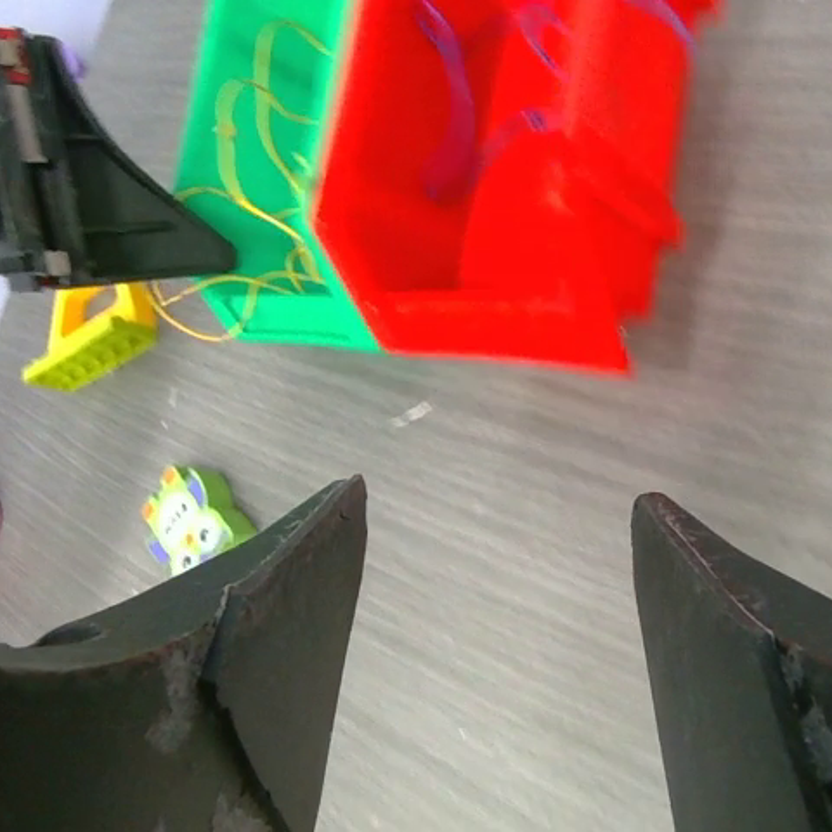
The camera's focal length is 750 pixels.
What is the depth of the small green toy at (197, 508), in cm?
43.0
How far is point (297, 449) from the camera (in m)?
0.401
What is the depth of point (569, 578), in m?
0.310
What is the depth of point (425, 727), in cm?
33.2
